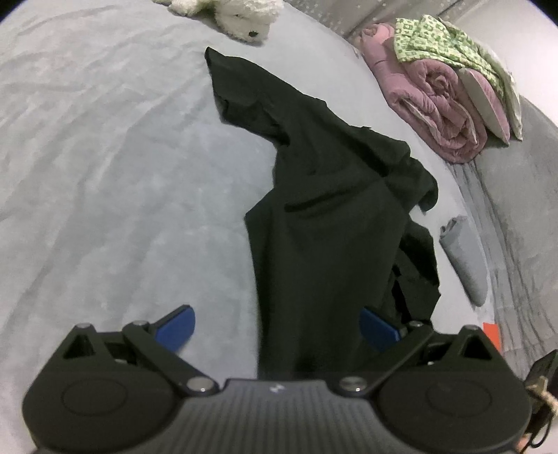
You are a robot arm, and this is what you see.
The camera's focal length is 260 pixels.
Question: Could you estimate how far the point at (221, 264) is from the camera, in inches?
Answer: About 7.4 inches.

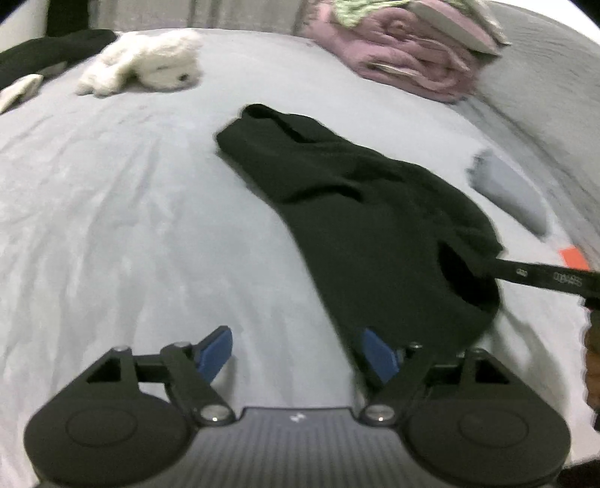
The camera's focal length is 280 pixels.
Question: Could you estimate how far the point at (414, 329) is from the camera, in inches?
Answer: About 7.7 inches.

